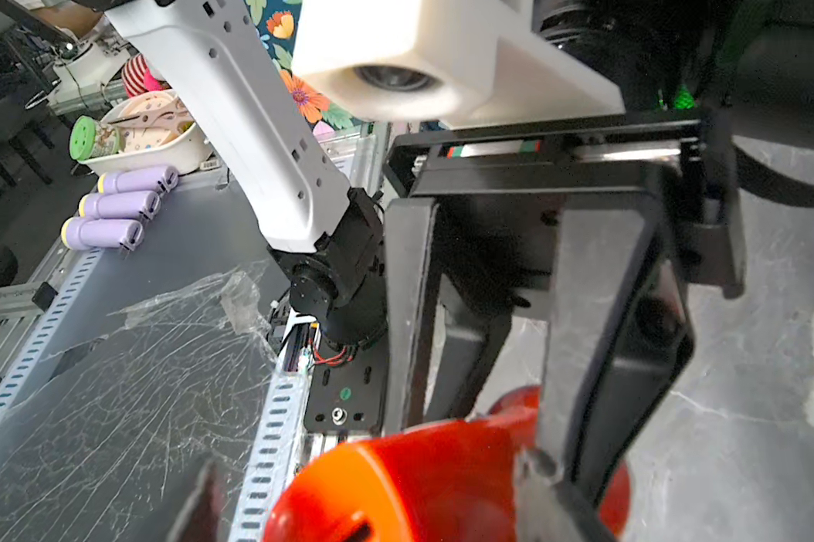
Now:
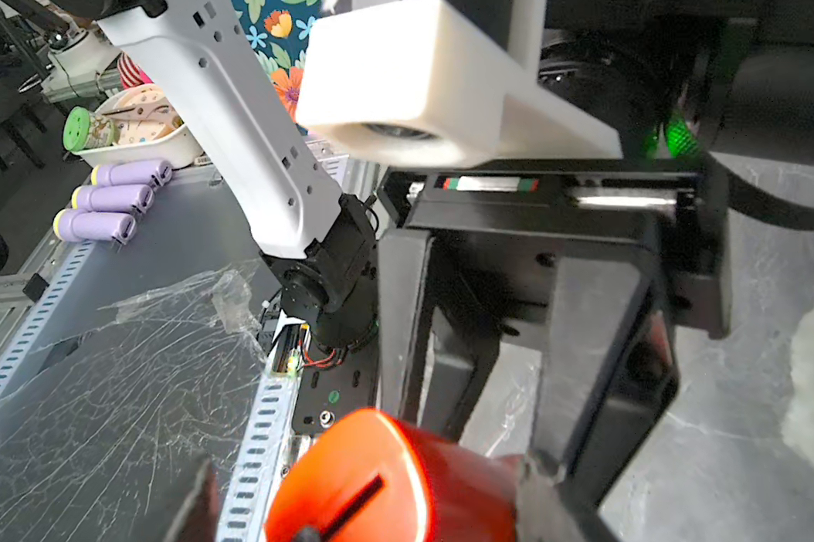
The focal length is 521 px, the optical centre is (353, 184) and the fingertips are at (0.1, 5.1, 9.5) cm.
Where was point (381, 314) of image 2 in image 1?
[394, 282]
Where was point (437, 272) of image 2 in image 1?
[443, 238]
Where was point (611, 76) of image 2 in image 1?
[615, 42]
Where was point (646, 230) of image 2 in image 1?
[649, 178]
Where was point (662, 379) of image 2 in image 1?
[675, 335]
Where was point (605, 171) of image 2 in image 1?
[607, 127]
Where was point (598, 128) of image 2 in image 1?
[599, 82]
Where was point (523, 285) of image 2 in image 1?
[530, 252]
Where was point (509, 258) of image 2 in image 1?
[514, 221]
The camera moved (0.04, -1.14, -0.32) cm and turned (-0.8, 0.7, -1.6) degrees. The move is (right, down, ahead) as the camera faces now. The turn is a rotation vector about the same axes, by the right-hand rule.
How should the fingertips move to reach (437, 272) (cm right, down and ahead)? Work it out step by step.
Same point in image 1: (443, 238)
Lens distortion: small
Corrected for the turn = (443, 238) rotated by (0.8, -0.7, 1.6) degrees = (435, 233)
Shift in y = 233 - 272 = -39 px
Pixels from centre = 233 - 184 = 49 px
Depth = (focal length * move down - pixels from centre * move ahead) / shift = (521 * (-1.14) - 49 * (-0.32)) / (-39) = (-593.94 - (-15.68)) / (-39) = -578.26 / (-39) = 14.8 cm
Right of the camera ≈ 2.4 cm
Down from the camera ≈ 2.3 cm
From the fingertips = (right, down, depth) - fingertips = (2.4, 2.3, 14.8) - (0.1, 5.1, 9.5) = (2.3, -2.8, 5.3) cm
Would the fingertips close on that exact spot? no
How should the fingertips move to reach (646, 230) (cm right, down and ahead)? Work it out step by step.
Same point in image 1: (649, 178)
Lens distortion: small
Corrected for the turn = (649, 178) rotated by (0.8, -0.7, 1.6) degrees = (641, 179)
Shift in y = 179 - 230 = -51 px
Pixels from centre = 179 - 184 = -5 px
Depth = (focal length * move down - pixels from centre * move ahead) / shift = (521 * (-1.14) - (-5) * (-0.32)) / (-51) = (-593.94 - 1.6) / (-51) = -595.54 / (-51) = 11.7 cm
Right of the camera = (x - centre x) * depth / focal length = (646 - 353) * 11.7 / 521 = 6.6 cm
Down from the camera = (y - centre y) * depth / focal length = (230 - 184) * 11.7 / 521 = 1.0 cm
From the fingertips = (right, down, depth) - fingertips = (6.6, 1.0, 11.7) - (0.1, 5.1, 9.5) = (6.5, -4.1, 2.2) cm
Would the fingertips close on that exact spot? no
